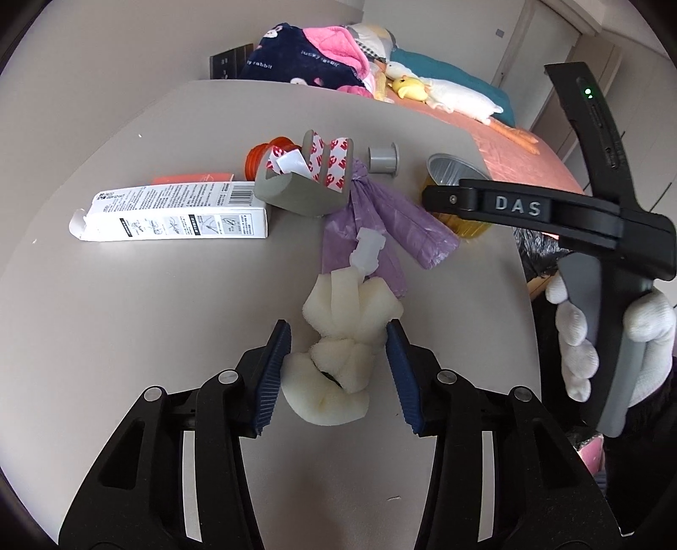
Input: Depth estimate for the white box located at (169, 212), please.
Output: about 13.2 centimeters
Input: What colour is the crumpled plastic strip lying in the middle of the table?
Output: The crumpled plastic strip is purple.
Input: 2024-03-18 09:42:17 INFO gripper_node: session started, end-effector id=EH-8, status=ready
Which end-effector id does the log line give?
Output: The log line gives the end-effector id as EH-8.
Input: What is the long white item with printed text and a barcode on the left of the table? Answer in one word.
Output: Box
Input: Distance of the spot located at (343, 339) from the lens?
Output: about 11.0 centimeters
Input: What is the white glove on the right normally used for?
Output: A glove is normally worn to cover and protect the hand.
